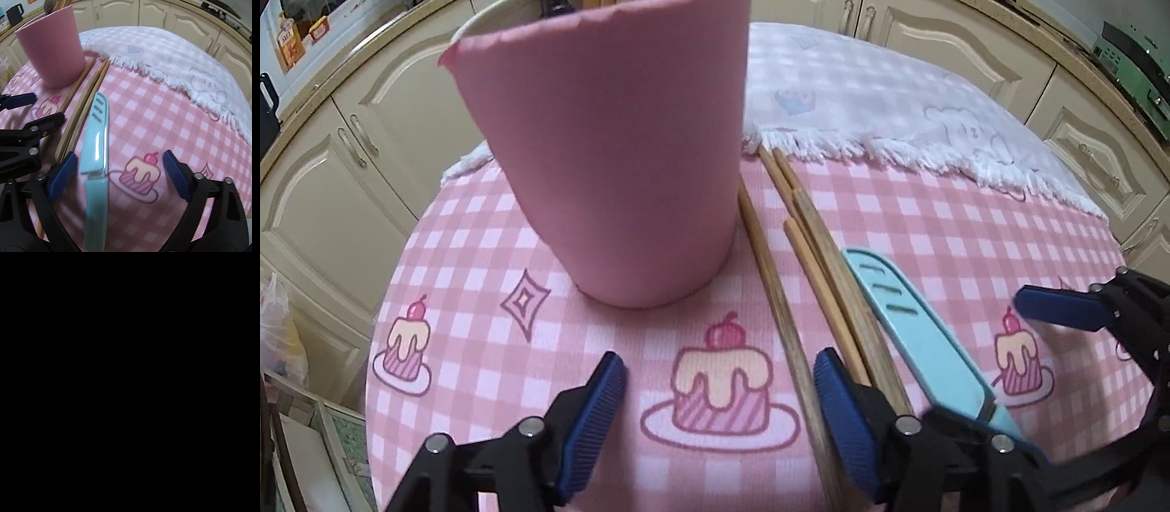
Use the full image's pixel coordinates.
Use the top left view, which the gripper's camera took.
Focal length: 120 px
what is distance between the cup near (51, 48) and the knife near (98, 132)
Answer in a sentence.
Answer:
That's roughly 11.3 cm.
I want to know how far the knife near (98, 132) is from the camera. Answer in a sentence.
Answer:
That's 12.3 cm.
Please tell me the depth of the cup near (51, 48) as seen from the camera. Tell me briefly.
Answer:
About 9.5 cm from the camera.
Nearer to camera: the surface at (120, 17), or the surface at (175, 178)? Answer in a sentence.
Answer:
The surface at (175, 178) is the nearer one.
Compare the depth of the surface at (129, 57) and the surface at (203, 135); which is closer to the camera? Answer in a sentence.
Answer:
The surface at (203, 135) is nearer the lens.
